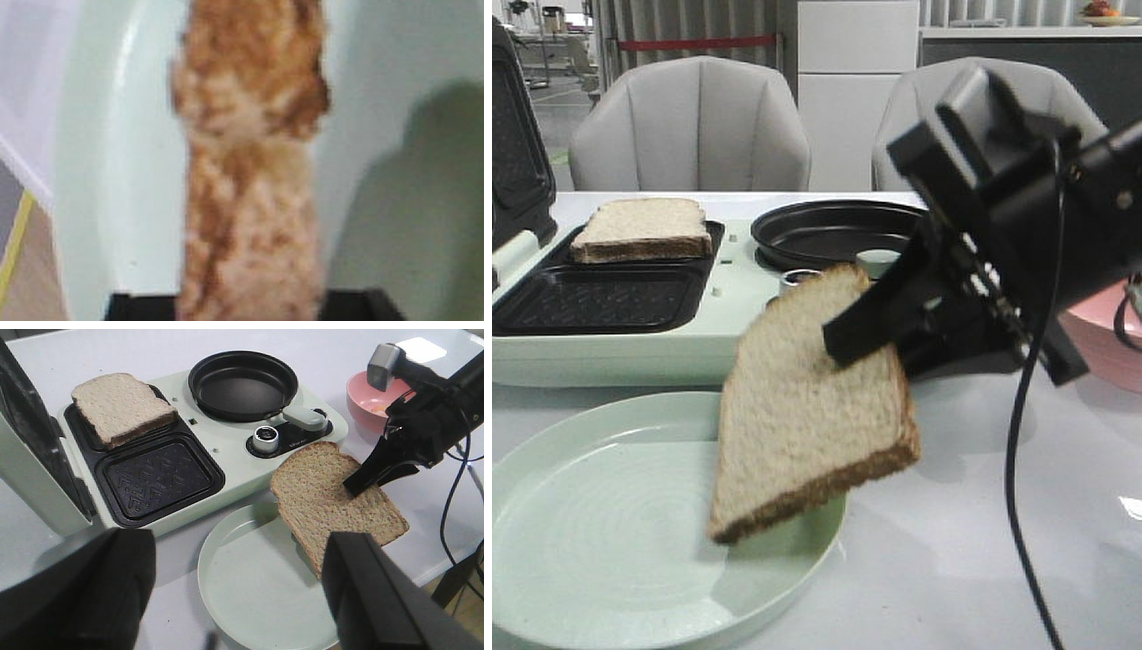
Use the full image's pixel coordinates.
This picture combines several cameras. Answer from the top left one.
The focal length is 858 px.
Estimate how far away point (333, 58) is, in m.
0.225
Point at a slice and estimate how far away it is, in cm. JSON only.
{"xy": [254, 76], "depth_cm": 8.0}
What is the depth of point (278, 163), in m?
0.088
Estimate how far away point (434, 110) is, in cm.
20.0
